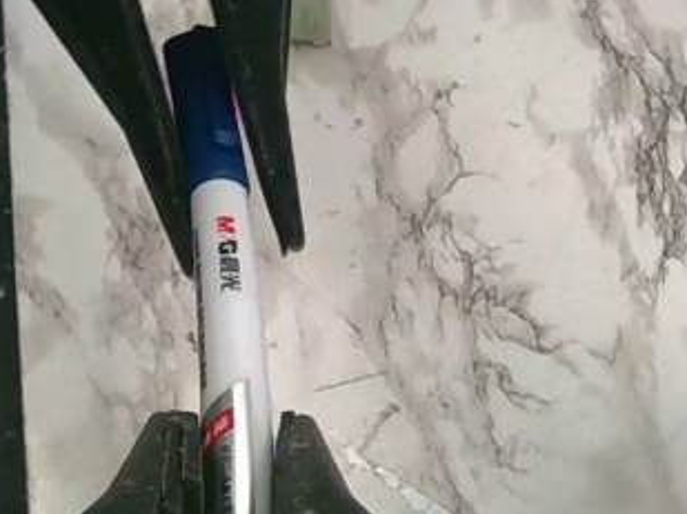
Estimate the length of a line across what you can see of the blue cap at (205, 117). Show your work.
True size ~ 2.7 cm
Edges: (189, 31), (218, 179)
Size in the image = sqrt((218 - 189)**2 + (179 - 31)**2) = 151 px
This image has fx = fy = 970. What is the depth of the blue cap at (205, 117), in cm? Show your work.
Depth = focal length * true size / size in the image = 970 * 2.7 / 151 = 17.3 cm
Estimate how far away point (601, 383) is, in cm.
40.7
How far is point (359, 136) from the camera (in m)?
0.463
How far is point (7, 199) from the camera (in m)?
0.452
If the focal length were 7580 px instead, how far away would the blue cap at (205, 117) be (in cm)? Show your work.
Depth = focal length * true size / size in the image = 7580 * 2.7 / 151 = 135.5 cm
